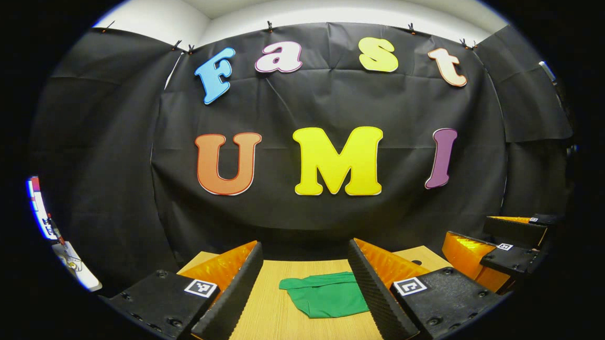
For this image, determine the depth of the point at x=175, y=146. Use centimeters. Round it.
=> I'd say 56 cm.
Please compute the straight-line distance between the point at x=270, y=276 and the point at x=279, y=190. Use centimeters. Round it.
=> It's about 37 cm.
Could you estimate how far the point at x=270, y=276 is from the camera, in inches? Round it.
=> Approximately 19 in.
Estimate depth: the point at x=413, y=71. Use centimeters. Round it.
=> Close to 47 cm.
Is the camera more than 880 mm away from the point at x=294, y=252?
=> No
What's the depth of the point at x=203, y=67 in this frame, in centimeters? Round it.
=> 51 cm, roughly.
